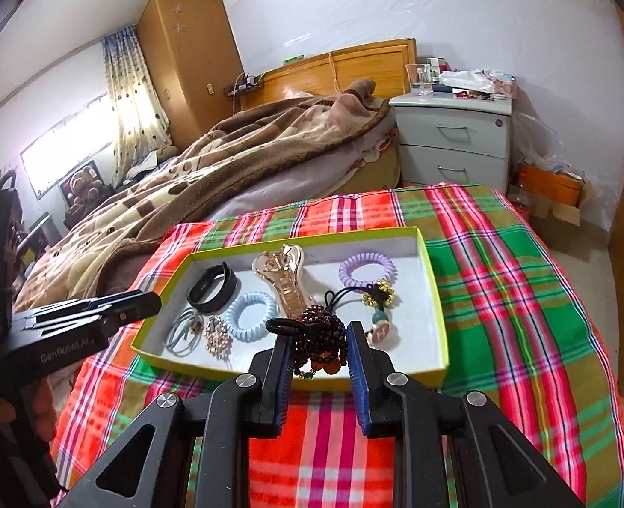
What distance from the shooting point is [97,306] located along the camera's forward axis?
0.148 m

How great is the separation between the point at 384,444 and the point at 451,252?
0.646 ft

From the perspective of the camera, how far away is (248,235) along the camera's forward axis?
1.207 ft

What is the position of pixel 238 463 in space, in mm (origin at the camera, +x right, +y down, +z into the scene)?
(-17, 46, 43)

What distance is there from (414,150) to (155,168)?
2143 mm

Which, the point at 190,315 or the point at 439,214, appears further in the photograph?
the point at 439,214

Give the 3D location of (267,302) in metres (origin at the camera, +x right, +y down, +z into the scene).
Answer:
(-0.042, 0.046, 0.245)

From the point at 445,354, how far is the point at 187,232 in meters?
0.425

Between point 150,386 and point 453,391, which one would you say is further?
point 150,386

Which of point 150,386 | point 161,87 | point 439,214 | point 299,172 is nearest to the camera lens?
point 150,386

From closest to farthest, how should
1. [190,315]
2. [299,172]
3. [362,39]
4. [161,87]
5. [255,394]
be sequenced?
[255,394], [190,315], [299,172], [362,39], [161,87]

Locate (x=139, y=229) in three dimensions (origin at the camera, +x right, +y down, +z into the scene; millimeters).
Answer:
(-471, -70, 605)

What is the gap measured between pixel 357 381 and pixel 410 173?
909mm

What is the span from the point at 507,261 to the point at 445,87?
2.745 feet

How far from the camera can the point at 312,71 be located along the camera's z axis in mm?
1279

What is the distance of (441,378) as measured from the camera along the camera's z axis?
138 mm

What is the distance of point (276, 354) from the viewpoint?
0.295ft

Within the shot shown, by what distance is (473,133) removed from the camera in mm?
620

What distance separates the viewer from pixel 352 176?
0.765 meters

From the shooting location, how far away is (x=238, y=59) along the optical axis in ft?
5.511

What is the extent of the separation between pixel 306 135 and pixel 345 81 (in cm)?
54.8

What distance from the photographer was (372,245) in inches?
10.32

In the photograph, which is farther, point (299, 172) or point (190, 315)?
point (299, 172)
